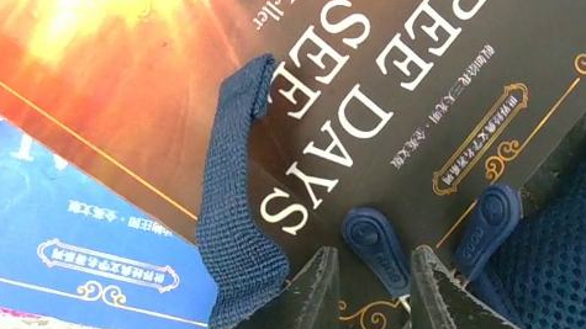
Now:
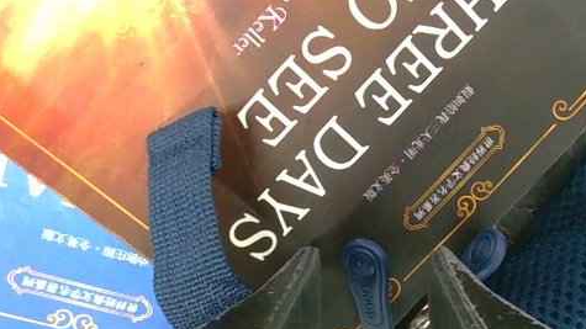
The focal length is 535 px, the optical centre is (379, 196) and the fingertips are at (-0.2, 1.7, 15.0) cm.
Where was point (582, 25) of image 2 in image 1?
out of view
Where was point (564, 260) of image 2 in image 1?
out of view
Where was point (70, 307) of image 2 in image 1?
[99, 278]
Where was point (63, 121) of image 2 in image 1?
[92, 106]
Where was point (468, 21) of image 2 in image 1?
out of view
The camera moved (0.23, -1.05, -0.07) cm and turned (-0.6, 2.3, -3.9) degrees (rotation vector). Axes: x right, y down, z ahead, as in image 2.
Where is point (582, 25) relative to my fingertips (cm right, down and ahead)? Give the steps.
Match in image 1: out of view, so can't triangulate
Depth by eye: about 15.0 cm
Right of the camera = (x - centre x) * depth / focal length = (582 - 379) * 15.0 / 535 = 5.7 cm
Down from the camera = (y - centre y) * depth / focal length = (25 - 196) * 15.0 / 535 = -4.8 cm
From the fingertips = (right, down, depth) - fingertips = (5.7, -4.8, 15.0) - (-0.2, 1.7, 15.0) = (5.9, -6.5, 0.0) cm
If I closed now, would that point be between the fingertips? no
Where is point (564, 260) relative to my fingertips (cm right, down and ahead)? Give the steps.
Match in image 1: out of view, so can't triangulate
Depth by eye: about 15.7 cm
Right of the camera = (x - centre x) * depth / focal length = (564 - 379) * 15.7 / 535 = 5.4 cm
Down from the camera = (y - centre y) * depth / focal length = (260 - 196) * 15.7 / 535 = 1.9 cm
From the fingertips = (right, down, depth) - fingertips = (5.4, 1.9, 15.7) - (-0.2, 1.7, 15.0) = (5.6, 0.2, 0.7) cm
If I closed now, would that point be between the fingertips? no
